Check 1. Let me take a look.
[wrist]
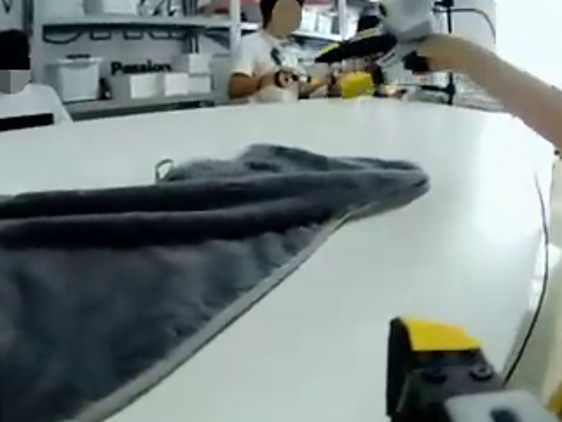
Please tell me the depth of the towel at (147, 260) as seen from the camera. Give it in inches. 11.7 in
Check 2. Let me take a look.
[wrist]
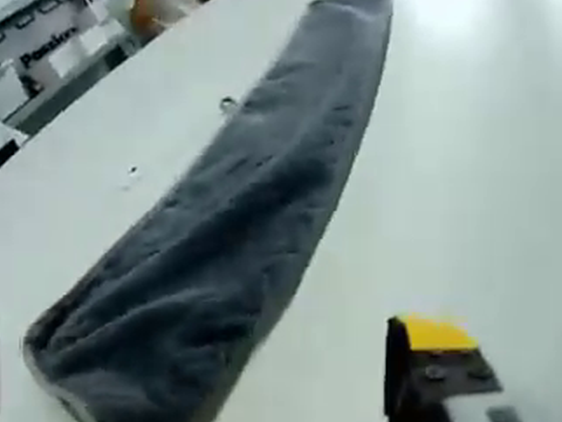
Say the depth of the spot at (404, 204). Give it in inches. 10.2 in
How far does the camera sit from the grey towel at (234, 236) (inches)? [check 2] 10.3 in
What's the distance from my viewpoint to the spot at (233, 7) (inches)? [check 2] 39.6 in
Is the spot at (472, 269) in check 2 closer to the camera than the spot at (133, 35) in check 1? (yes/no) yes
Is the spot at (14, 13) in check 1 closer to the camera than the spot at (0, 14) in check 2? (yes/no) no
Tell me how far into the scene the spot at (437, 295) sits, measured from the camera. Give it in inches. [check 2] 7.9 in
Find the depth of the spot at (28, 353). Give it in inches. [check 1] 6.9 in
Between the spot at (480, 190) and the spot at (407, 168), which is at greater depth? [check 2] the spot at (407, 168)
